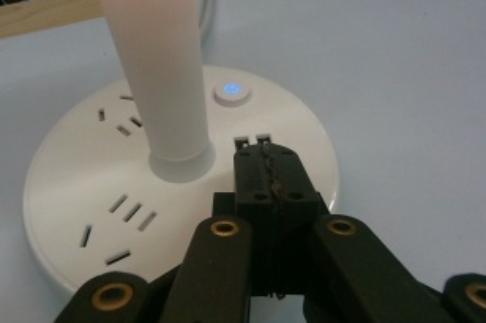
**What's the minimum gripper opening that fits around the glowing power button at 231,90? Answer in cm. Digits only.**
1.5

**Tell me how far into the scene the glowing power button at 231,90 sits, measured from the camera. Answer in cm. Digits only.**
14.7

